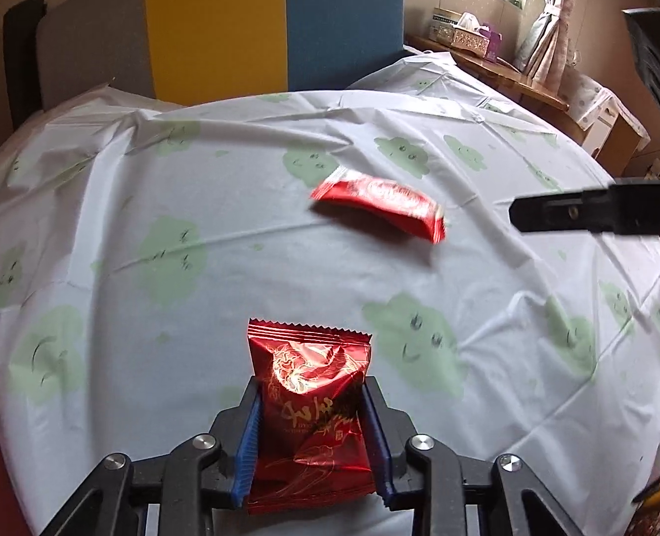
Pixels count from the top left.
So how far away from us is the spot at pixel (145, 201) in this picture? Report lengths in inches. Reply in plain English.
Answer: Relative to the camera, the spot at pixel (145, 201) sits at a depth of 7.7 in.
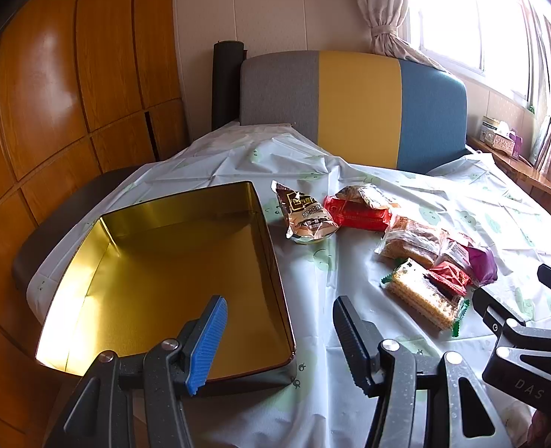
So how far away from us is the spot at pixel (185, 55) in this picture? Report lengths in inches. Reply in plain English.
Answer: Relative to the camera, the spot at pixel (185, 55) sits at a depth of 43.0 in.
